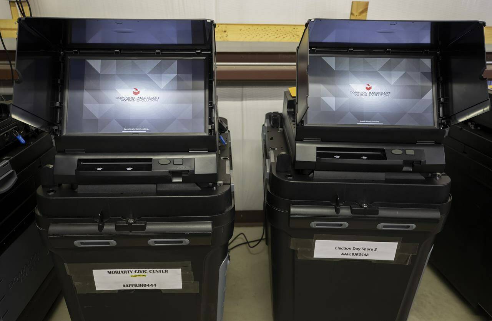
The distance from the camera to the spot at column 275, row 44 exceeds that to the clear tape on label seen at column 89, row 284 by fifty-six centimetres.
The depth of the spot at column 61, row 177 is one hundred thirteen centimetres.
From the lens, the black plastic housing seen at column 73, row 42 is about one hundred twenty centimetres away.
